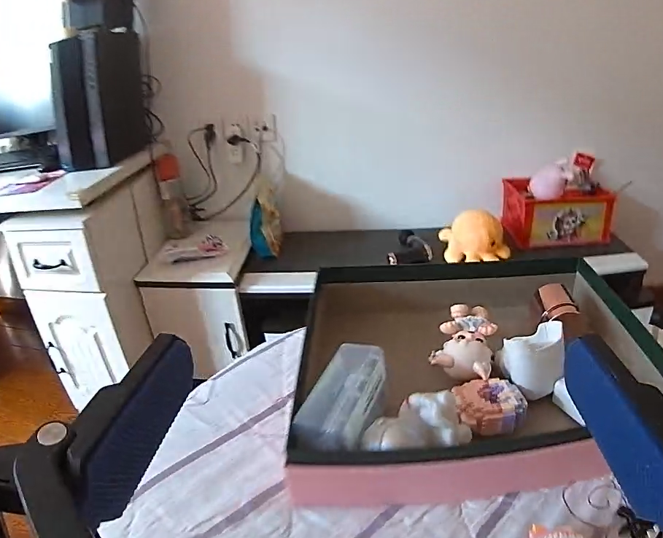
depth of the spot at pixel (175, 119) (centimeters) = 133
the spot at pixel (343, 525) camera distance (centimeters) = 25
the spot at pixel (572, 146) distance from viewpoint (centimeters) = 131
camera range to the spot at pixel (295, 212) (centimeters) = 145
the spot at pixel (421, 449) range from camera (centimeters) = 24
